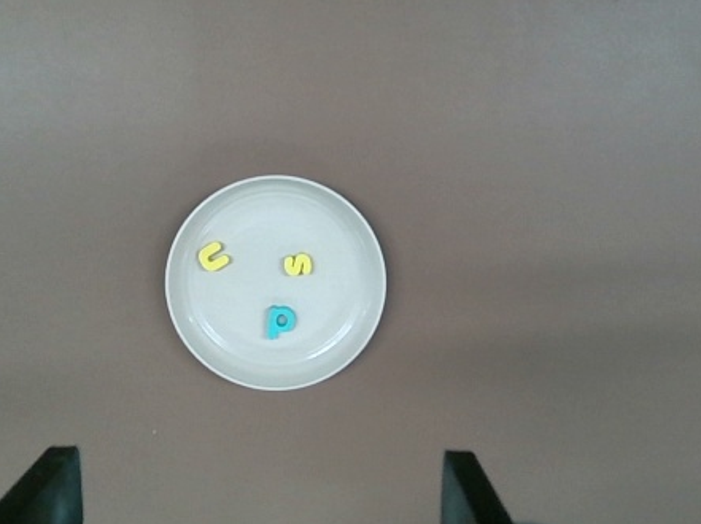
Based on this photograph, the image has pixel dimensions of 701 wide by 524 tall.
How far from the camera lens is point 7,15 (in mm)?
510

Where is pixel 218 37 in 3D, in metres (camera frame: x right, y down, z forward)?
(-0.117, -0.199, 0.529)

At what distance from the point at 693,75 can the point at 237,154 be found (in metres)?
0.42

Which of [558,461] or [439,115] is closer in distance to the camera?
[439,115]

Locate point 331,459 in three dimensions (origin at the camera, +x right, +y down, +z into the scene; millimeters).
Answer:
(-20, 194, 609)

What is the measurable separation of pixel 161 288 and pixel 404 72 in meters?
0.30

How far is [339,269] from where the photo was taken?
1.865 ft

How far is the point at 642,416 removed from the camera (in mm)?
624

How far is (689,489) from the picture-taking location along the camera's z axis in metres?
0.64

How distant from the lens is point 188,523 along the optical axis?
611 millimetres

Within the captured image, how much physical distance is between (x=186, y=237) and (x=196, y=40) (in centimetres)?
17.5

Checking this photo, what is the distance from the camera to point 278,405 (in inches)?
23.44

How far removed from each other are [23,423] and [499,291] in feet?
1.56

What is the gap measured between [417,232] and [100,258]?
29.4cm

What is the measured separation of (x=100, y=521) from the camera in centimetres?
60.4

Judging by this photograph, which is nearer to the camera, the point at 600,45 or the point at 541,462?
the point at 600,45

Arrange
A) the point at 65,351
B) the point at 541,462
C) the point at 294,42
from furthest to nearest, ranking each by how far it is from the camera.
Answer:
1. the point at 541,462
2. the point at 65,351
3. the point at 294,42

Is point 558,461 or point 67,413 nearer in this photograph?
point 67,413

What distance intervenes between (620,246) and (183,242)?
0.41 m

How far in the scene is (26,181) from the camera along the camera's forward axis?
0.54 m

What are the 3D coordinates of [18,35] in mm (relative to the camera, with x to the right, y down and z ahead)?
(-293, -200, 514)

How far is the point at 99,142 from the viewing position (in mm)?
537

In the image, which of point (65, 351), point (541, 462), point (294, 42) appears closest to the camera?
point (294, 42)
